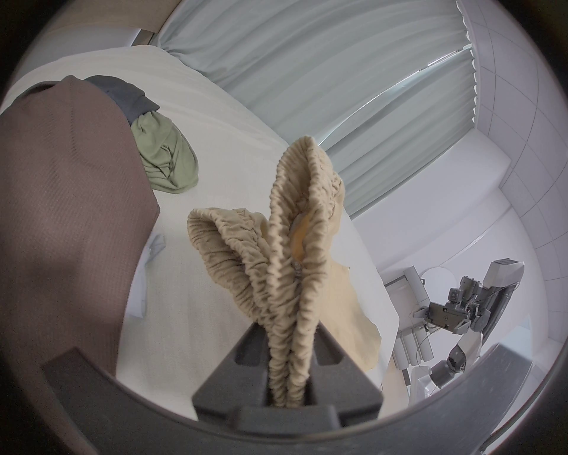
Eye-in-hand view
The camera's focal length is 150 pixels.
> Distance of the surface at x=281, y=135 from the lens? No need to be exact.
1.1 m.
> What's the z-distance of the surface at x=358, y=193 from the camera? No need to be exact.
1.8 m.
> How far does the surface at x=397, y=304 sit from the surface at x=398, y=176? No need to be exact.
2.0 m.
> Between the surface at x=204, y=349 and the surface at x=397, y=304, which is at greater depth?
The surface at x=397, y=304.
